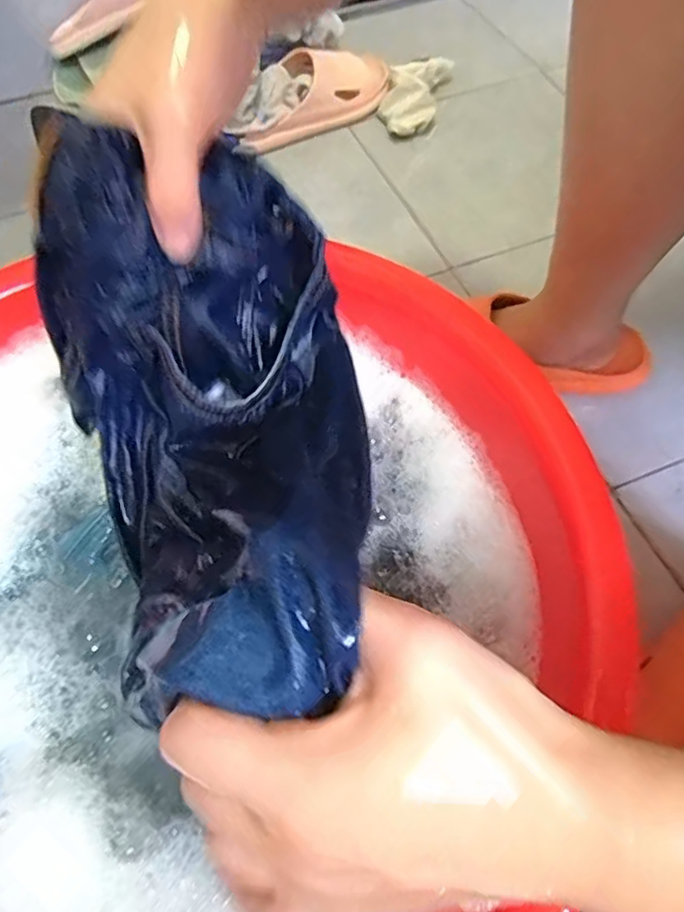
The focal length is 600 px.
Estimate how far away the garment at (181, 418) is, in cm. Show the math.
Edge pixels: (133, 135), (259, 719)
Real size: about 26.0 cm
Size in pixels = sqrt((259 - 133)^2 + (719 - 135)^2) = 597 px
Depth = focal length * real size / size in pixels = 600 * 26.0 / 597 = 26.1 cm
